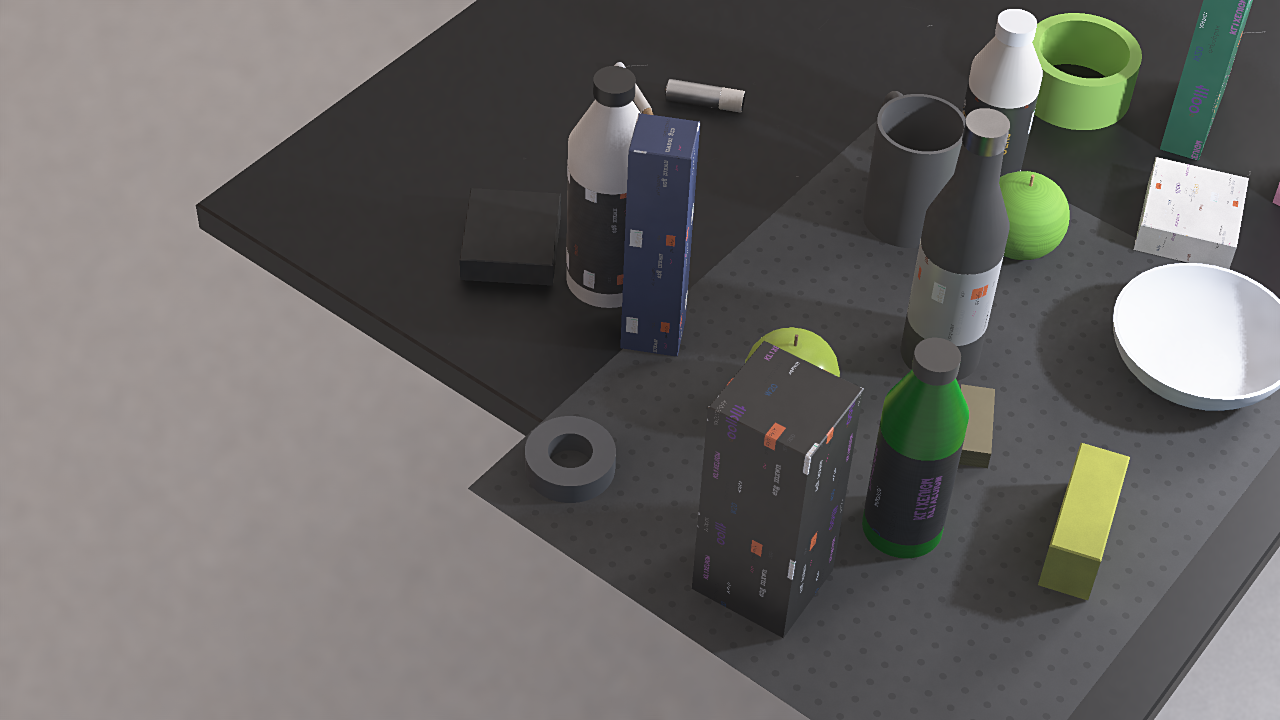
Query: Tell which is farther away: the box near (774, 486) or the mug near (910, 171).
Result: the mug
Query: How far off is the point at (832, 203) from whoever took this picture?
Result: roughly 6 feet
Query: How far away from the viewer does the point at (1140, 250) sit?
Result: roughly 5 feet
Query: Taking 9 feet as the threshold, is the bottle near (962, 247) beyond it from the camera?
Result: no
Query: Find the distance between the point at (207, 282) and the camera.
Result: roughly 9 feet
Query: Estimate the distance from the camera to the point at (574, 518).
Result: roughly 5 feet
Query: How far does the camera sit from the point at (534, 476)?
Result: roughly 5 feet
